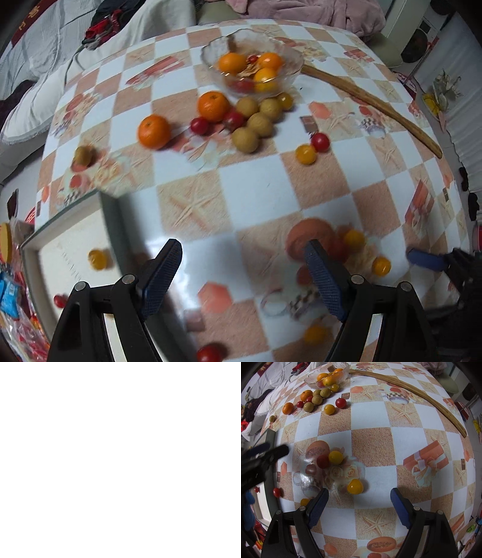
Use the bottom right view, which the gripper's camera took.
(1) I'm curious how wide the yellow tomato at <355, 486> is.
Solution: 2.1 centimeters, roughly.
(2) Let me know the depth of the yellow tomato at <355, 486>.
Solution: It's roughly 11.9 centimeters from the lens.
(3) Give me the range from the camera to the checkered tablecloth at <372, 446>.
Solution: Maybe 14.0 centimeters.
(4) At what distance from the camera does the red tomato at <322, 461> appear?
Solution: It's about 13.1 centimeters away.
